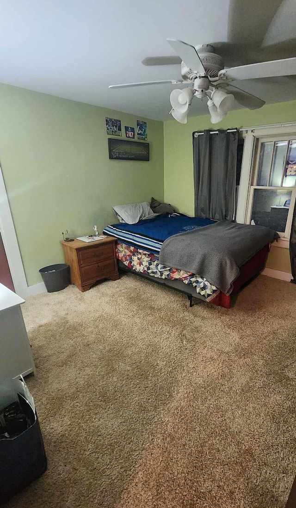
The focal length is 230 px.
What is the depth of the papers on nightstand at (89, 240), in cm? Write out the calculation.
Edges: (76, 239), (103, 239)
Actual span ≈ 35.7 cm
Span in the image = 103 - 76 = 27 px
Distance = focal length × actual span / span in the image = 230 × 35.7 / 27 = 304.1 cm
